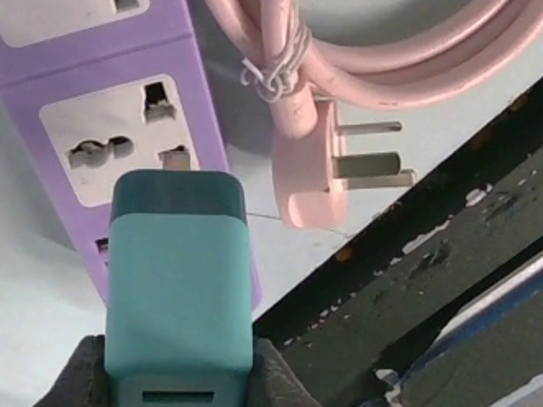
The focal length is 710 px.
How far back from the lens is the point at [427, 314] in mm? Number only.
294

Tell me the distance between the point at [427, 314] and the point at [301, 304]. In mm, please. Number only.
53

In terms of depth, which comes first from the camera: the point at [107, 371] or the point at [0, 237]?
point at [107, 371]

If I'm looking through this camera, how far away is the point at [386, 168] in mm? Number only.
194

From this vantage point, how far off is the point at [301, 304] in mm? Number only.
283

